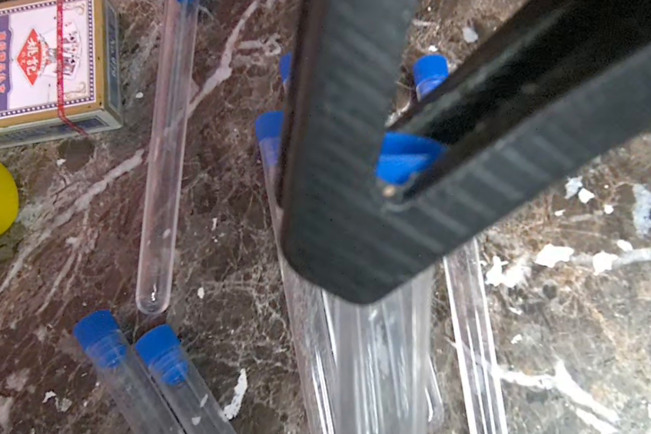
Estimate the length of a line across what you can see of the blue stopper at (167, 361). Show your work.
True span ~ 2.3 cm
Opposite edges: (148, 332), (182, 382)
Apparent span = sqrt((182 - 148)**2 + (382 - 332)**2) = 60 px
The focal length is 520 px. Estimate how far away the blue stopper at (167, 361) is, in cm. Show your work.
Distance from the camera = focal length * true span / apparent span = 520 * 2.3 / 60 = 19.9 cm
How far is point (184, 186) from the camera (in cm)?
23.6
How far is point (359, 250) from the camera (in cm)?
6.5
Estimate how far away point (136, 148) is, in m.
0.241
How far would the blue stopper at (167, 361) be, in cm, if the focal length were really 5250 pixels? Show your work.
Distance from the camera = focal length * true span / apparent span = 5250 * 2.3 / 60 = 201.2 cm
